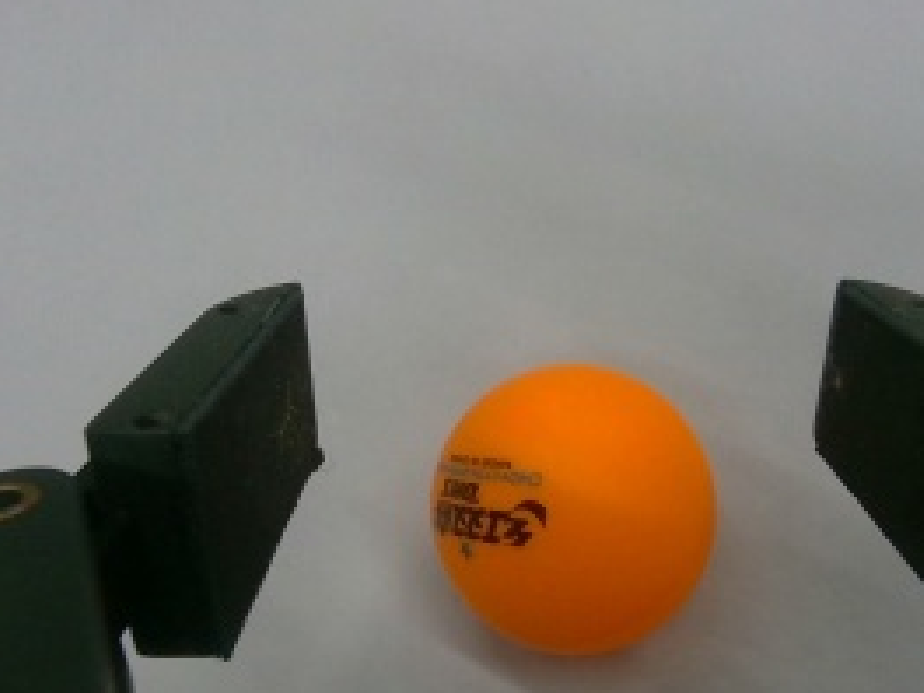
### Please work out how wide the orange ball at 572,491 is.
37mm wide.

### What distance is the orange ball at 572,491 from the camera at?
Roughly 91mm from the viewpoint.

